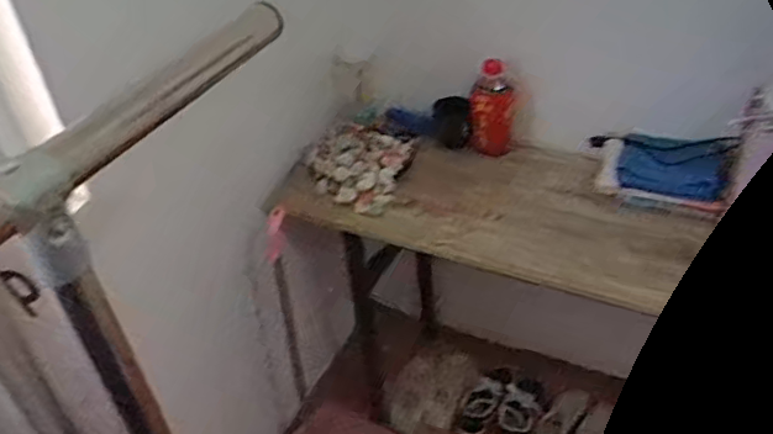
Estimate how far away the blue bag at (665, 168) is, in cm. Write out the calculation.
Edge pixels: (588, 143), (740, 147)
Actual span ~ 29.0 cm
Span in the image = sqrt((740 - 588)**2 + (147 - 143)**2) = 152 px
Focal length ~ 700 px
Distance = focal length * actual span / span in the image = 700 * 29.0 / 152 = 133.6 cm
